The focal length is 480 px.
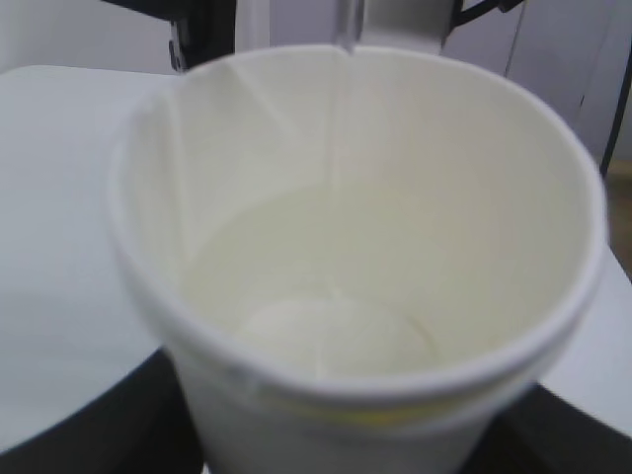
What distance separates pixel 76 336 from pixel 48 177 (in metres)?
0.162

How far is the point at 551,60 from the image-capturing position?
787 millimetres

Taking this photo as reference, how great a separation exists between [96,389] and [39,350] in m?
0.038

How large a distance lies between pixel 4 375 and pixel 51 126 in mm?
265

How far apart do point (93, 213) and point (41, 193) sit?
0.047m

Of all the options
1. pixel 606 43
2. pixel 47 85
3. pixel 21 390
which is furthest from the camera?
pixel 606 43

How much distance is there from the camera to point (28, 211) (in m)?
0.307

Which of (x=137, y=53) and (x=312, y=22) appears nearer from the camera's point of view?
(x=137, y=53)

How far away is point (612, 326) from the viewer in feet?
0.815

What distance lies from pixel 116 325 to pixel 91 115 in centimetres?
27.0

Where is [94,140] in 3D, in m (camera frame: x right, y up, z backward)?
(-0.178, 0.064, -0.393)

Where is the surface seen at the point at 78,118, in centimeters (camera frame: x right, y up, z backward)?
(-20.7, 9.0, -42.8)

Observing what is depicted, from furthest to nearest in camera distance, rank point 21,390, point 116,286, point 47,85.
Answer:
point 47,85, point 116,286, point 21,390

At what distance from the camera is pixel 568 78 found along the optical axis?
2.641 ft

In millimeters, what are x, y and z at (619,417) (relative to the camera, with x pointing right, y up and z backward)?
(127, -82, -205)

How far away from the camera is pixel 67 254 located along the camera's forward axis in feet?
0.899

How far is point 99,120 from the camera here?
0.424 m

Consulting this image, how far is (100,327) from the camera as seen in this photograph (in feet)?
0.757

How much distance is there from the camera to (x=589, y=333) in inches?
9.60

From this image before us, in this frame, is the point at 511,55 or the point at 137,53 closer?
the point at 137,53

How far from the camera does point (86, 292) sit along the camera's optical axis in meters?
0.250

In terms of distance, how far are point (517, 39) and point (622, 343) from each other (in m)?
0.650
